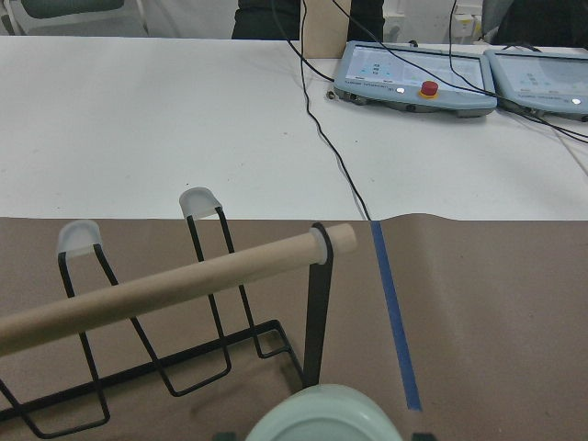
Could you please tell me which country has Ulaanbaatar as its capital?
Mongolia.

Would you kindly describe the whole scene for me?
A work surface is covered partly in brown material and partly in white. In the foreground there is a black wire rack with a cylindrical bar above it and a pale rounded object at the bottom edge. Two tablet-like control devices with cables sit towards the back on the right.

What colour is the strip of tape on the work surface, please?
Blue.

What's the camera depth reading for the point at x=48, y=243 in mm? Reply in plain English.
Maybe 415 mm.

Is it the wooden rod at x=175, y=280 or the point at x=467, y=228 that's closer to the camera? Reply in plain English.
Should be the wooden rod at x=175, y=280.

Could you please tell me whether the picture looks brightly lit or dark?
Fairly brightly lit.

Could you estimate how far the point at x=546, y=91 is from the camera in mm? Reply in plain English.
Depth: 820 mm.

